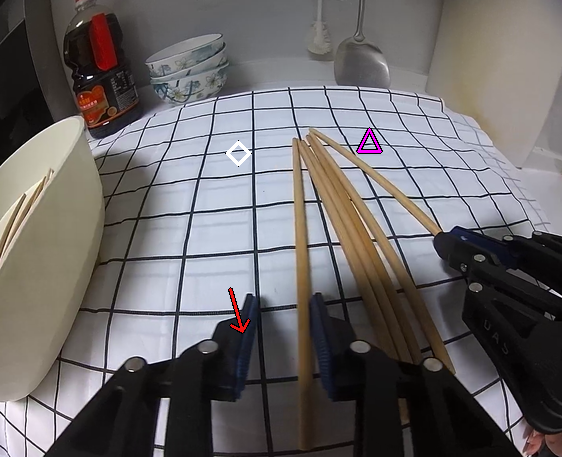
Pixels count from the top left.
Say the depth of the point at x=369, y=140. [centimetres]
Approximately 23.7cm.
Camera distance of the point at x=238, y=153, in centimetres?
Approximately 22.3cm.
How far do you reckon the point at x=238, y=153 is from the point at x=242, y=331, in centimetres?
Approximately 17.8cm.
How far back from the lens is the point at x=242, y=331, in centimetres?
Approximately 8.6cm.
